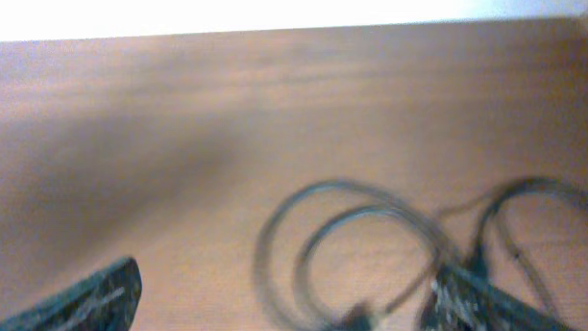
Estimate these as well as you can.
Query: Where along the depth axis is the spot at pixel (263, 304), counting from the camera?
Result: 29.7 cm.
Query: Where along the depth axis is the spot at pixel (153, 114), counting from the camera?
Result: 39.5 cm.
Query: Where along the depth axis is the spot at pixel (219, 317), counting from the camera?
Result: 29.2 cm.
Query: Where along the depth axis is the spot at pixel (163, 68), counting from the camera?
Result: 43.0 cm.
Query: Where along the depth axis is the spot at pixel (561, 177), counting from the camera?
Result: 35.7 cm.
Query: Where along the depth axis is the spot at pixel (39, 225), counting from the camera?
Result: 33.1 cm.
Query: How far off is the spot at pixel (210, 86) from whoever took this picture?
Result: 41.6 cm.
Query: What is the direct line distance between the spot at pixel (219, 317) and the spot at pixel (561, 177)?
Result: 40.3 cm.
